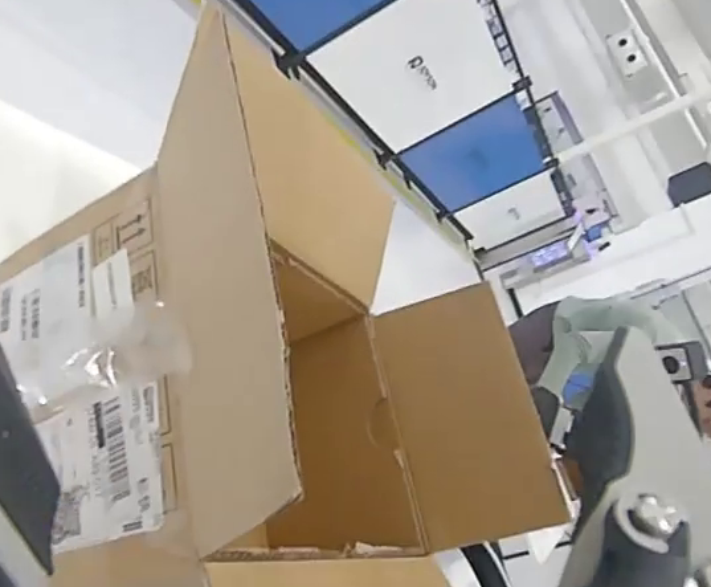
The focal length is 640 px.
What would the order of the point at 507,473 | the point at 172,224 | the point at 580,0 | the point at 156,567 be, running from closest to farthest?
the point at 156,567, the point at 172,224, the point at 507,473, the point at 580,0

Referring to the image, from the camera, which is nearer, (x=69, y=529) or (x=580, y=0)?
(x=69, y=529)

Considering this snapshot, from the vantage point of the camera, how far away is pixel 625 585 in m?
0.071

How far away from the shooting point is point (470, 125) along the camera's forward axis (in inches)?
164.67

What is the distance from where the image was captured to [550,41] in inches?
245.02

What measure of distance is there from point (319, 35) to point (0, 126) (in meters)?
2.915

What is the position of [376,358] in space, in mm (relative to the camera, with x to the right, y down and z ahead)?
(21, 62, 607)

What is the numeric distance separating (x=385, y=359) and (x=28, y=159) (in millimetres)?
365

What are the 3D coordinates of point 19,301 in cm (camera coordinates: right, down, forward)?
(-22.3, 0.5, 40.0)

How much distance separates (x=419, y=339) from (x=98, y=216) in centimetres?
32.2

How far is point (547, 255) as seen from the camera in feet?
19.932

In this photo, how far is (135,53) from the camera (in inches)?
81.29

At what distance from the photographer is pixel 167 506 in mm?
293

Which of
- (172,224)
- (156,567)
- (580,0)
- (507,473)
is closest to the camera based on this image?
(156,567)

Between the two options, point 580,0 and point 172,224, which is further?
point 580,0

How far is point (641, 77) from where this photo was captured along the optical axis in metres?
6.196

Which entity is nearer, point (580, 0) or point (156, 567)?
point (156, 567)

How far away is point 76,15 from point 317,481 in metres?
1.786

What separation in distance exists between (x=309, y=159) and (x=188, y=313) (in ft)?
0.805

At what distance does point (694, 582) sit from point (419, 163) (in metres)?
4.533

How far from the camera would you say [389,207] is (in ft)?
2.126

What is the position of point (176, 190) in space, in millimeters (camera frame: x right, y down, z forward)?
(-98, -57, 342)

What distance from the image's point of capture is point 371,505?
56.2cm
